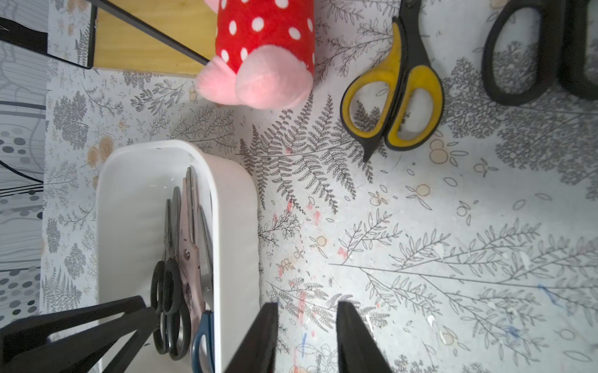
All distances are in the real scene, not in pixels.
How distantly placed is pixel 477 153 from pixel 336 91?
11.0cm

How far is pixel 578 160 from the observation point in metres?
0.12

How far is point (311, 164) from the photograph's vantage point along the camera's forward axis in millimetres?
201

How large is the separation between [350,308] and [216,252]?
10.8 centimetres

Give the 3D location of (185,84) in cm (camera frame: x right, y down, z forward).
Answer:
(-13.4, -11.2, 27.3)

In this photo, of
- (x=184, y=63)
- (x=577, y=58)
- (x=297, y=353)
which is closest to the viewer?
(x=577, y=58)

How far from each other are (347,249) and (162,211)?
230 millimetres

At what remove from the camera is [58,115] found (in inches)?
16.68

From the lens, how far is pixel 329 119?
192mm

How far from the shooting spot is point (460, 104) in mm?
150

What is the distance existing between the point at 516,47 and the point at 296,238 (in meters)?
0.20

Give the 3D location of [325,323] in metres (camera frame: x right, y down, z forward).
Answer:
(0.023, 0.110, 0.197)

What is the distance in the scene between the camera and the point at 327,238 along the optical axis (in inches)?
7.66

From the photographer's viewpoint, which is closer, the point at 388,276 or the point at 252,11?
the point at 252,11

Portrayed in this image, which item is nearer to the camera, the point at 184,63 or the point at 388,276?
the point at 388,276

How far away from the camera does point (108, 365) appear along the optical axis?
179mm

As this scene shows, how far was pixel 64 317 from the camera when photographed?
18.0 cm

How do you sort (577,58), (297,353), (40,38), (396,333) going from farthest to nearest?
(40,38) → (297,353) → (396,333) → (577,58)

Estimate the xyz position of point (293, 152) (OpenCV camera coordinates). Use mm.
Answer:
(-5, -29, 208)

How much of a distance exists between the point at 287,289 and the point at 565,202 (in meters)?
0.20

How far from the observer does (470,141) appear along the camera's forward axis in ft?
0.48

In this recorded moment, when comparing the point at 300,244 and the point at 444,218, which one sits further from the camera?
the point at 300,244

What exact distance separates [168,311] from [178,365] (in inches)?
2.89
